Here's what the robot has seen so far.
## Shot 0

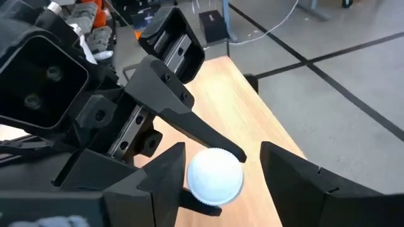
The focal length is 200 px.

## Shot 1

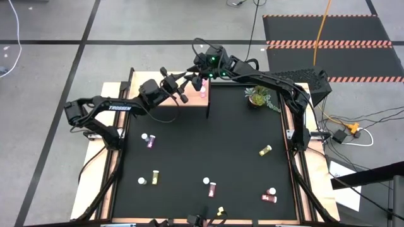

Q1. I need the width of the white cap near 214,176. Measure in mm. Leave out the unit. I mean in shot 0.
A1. 27

